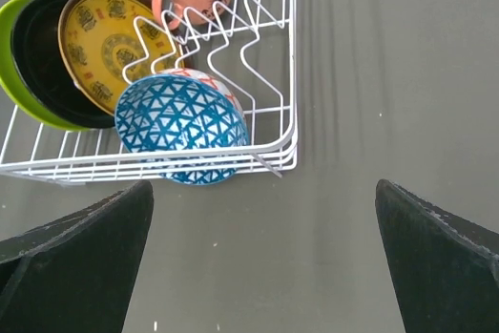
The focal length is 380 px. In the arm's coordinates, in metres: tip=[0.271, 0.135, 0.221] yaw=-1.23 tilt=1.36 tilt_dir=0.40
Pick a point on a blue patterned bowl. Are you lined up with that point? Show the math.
Blue patterned bowl: at (165, 112)
Spot straight below the gripper: (327, 264)
Gap right in the image ≈ -0.138 m
Gap up in the image ≈ 0.135 m
Image right, in the arm's axes = (cos(yaw), sin(yaw)) = (cos(-1.23), sin(-1.23)) = (0.334, -0.942)
Image up, in the arm's axes = (-sin(yaw), cos(yaw)) = (0.942, 0.334)
Move = gap right * image right + gap up * image up = -0.138 * (0.334, -0.942) + 0.135 * (0.942, 0.334) = (0.081, 0.175) m
Target = tip + move = (0.271, 0.135) + (0.081, 0.175) = (0.352, 0.310) m
Length of the move = sqrt(0.081^2 + 0.175^2) = 0.193 m
Lined up (within 0.02 m)? 0.193 >= 0.02, so no
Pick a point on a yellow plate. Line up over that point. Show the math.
Yellow plate: at (97, 37)
Spot straight below the gripper: (327, 264)
Gap right in the image ≈ -0.206 m
Gap up in the image ≈ 0.212 m
Image right, in the arm's axes = (cos(yaw), sin(yaw)) = (cos(-1.23), sin(-1.23)) = (0.334, -0.942)
Image up, in the arm's axes = (-sin(yaw), cos(yaw)) = (0.942, 0.334)
Move = gap right * image right + gap up * image up = -0.206 * (0.334, -0.942) + 0.212 * (0.942, 0.334) = (0.131, 0.265) m
Target = tip + move = (0.271, 0.135) + (0.131, 0.265) = (0.402, 0.400) m
Length of the move = sqrt(0.131^2 + 0.265^2) = 0.296 m
Already lined up (within 0.02 m)? 0.296 >= 0.02, so no
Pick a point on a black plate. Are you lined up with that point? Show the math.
Black plate: at (38, 61)
Spot straight below the gripper: (327, 264)
Gap right in the image ≈ -0.255 m
Gap up in the image ≈ 0.181 m
Image right, in the arm's axes = (cos(yaw), sin(yaw)) = (cos(-1.23), sin(-1.23)) = (0.334, -0.942)
Image up, in the arm's axes = (-sin(yaw), cos(yaw)) = (0.942, 0.334)
Move = gap right * image right + gap up * image up = -0.255 * (0.334, -0.942) + 0.181 * (0.942, 0.334) = (0.085, 0.301) m
Target = tip + move = (0.271, 0.135) + (0.085, 0.301) = (0.356, 0.436) m
Length of the move = sqrt(0.085^2 + 0.301^2) = 0.313 m
Lined up (within 0.02 m)? 0.313 >= 0.02, so no
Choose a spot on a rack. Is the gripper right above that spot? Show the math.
Rack: at (246, 47)
Spot straight below the gripper: (327, 264)
Gap right in the image ≈ -0.077 m
Gap up in the image ≈ 0.245 m
Image right, in the arm's axes = (cos(yaw), sin(yaw)) = (cos(-1.23), sin(-1.23)) = (0.334, -0.942)
Image up, in the arm's axes = (-sin(yaw), cos(yaw)) = (0.942, 0.334)
Move = gap right * image right + gap up * image up = -0.077 * (0.334, -0.942) + 0.245 * (0.942, 0.334) = (0.205, 0.154) m
Target = tip + move = (0.271, 0.135) + (0.205, 0.154) = (0.476, 0.289) m
Length of the move = sqrt(0.205^2 + 0.154^2) = 0.256 m
Lined up (within 0.02 m)? 0.256 >= 0.02, so no
